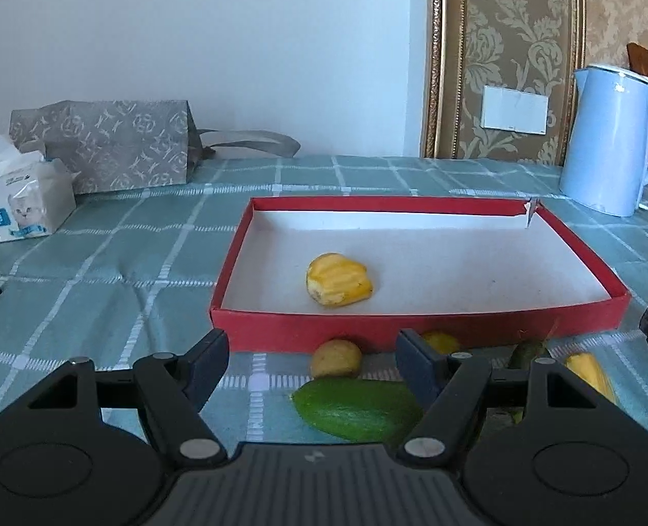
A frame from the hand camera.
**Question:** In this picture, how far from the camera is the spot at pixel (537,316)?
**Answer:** 0.225m

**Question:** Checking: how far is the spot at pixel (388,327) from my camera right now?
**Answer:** 0.226m

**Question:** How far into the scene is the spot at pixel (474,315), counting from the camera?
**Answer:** 0.221m

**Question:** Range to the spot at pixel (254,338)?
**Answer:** 0.231m

